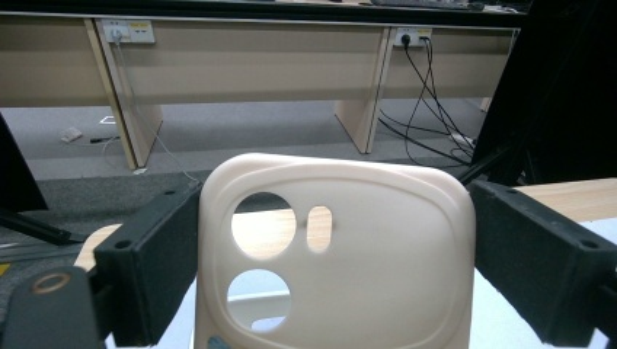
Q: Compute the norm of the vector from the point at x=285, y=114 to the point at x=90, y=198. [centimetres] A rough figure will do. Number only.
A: 127
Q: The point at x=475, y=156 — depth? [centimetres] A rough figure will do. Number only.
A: 138
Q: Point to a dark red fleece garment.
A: No dark red fleece garment in view
